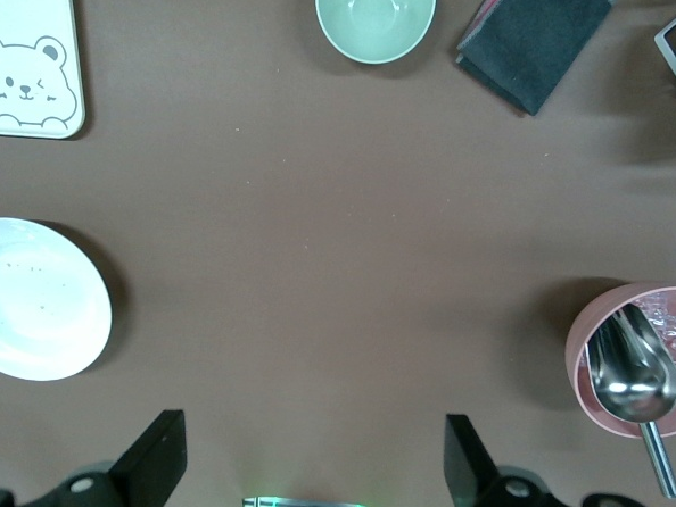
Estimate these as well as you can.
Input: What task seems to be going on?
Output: The gripper seems to be about to handle or tidy kitchen items on a table, though it isn't clear which one.
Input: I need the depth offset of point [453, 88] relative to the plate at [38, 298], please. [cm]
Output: -8.3 cm.
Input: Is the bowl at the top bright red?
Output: No, the bowl at the top is light green.
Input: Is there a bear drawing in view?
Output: Yes, there is a bear drawn on the white item at the top left.
